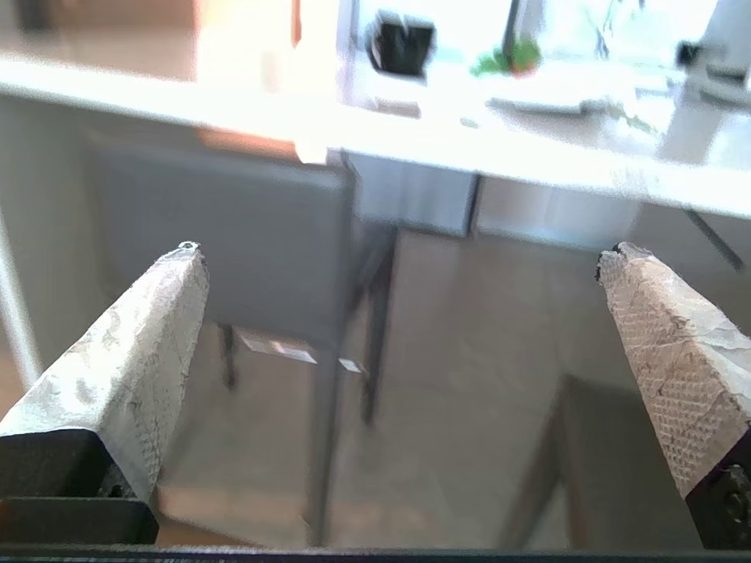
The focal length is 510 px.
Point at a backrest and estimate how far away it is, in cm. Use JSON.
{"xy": [256, 206], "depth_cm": 59.8}
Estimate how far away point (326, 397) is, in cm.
73.5
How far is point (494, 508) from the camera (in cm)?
111.7
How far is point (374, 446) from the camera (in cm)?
124.1
